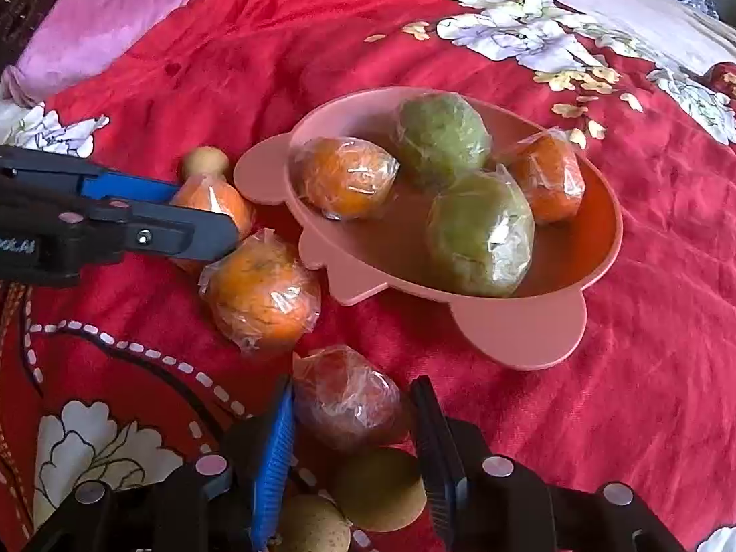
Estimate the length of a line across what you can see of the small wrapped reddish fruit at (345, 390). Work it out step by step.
Actual size ≈ 3.0 cm
Edges: (336, 346), (358, 450)
Apparent size = √((358 - 336)² + (450 - 346)²) = 106 px
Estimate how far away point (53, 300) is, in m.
0.154
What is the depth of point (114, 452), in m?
0.120
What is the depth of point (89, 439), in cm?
12.3
